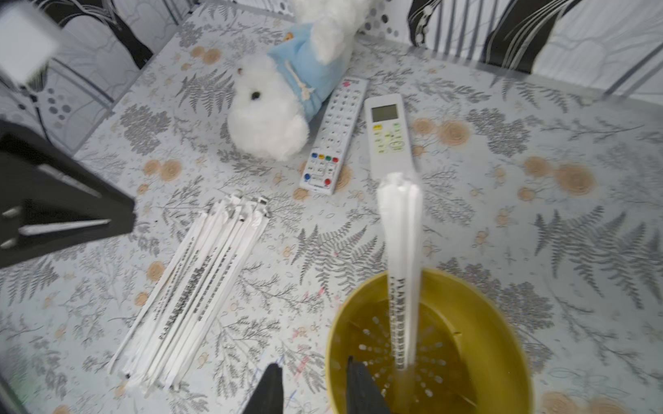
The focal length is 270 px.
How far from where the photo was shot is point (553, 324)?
29.3 cm

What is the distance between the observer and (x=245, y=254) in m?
0.36

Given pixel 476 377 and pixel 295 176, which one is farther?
pixel 295 176

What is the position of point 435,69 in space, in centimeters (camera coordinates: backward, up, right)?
(-44.1, 19.5, 15.7)

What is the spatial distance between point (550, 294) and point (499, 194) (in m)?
0.12

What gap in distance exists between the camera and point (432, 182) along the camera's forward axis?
1.216 ft

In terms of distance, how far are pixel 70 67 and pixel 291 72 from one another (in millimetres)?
486

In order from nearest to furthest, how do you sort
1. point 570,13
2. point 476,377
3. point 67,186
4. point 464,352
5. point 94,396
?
point 67,186 < point 476,377 < point 464,352 < point 94,396 < point 570,13

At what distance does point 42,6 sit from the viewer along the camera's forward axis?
44.9 cm

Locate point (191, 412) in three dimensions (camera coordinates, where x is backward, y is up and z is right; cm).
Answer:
(-30.3, -22.7, -16.7)

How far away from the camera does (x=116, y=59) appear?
570 millimetres

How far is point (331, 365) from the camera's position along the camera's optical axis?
0.17m

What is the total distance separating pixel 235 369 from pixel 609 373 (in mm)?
385

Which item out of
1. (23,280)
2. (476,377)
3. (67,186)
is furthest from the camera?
(23,280)

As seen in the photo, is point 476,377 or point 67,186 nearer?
point 67,186

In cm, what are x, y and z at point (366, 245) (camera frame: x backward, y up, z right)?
(-35.1, -4.6, 4.4)

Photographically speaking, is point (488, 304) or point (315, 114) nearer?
point (488, 304)

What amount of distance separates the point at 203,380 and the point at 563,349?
395mm

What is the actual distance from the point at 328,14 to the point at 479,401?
1.396 feet

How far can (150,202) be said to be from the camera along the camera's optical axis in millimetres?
425

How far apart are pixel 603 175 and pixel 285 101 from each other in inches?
15.32

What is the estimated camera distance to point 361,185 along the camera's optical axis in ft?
1.26

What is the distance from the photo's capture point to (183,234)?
0.40 m
